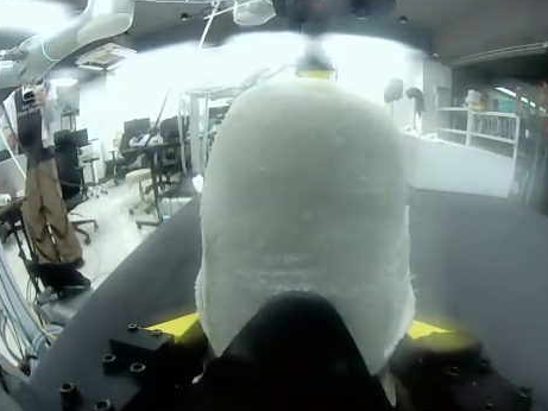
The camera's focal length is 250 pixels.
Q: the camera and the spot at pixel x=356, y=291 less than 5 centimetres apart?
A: No
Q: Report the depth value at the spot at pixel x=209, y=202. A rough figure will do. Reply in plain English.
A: Estimated at 8 centimetres.
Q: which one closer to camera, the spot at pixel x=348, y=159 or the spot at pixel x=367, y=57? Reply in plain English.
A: Closer: the spot at pixel x=348, y=159
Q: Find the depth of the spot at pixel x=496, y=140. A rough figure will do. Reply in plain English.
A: About 247 centimetres from the camera.
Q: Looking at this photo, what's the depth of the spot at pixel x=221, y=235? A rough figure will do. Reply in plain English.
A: Estimated at 7 centimetres.
